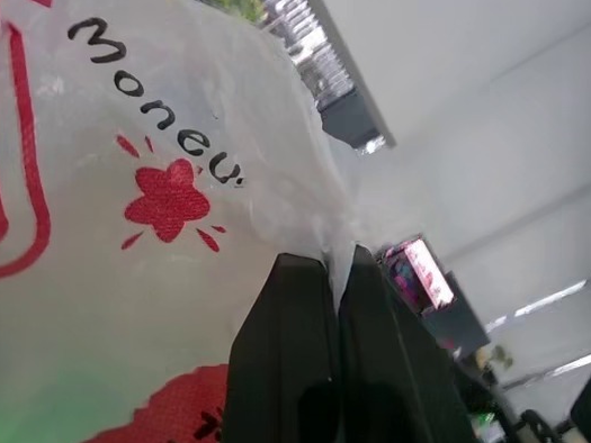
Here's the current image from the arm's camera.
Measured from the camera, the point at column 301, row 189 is 9.5 cm away.
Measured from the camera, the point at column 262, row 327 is 7.0 cm away.
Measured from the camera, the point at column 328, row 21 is 98.0 cm away.
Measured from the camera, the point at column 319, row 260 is 8.4 cm away.
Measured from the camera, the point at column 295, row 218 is 9.2 cm away.
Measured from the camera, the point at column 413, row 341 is 7.0 cm away.
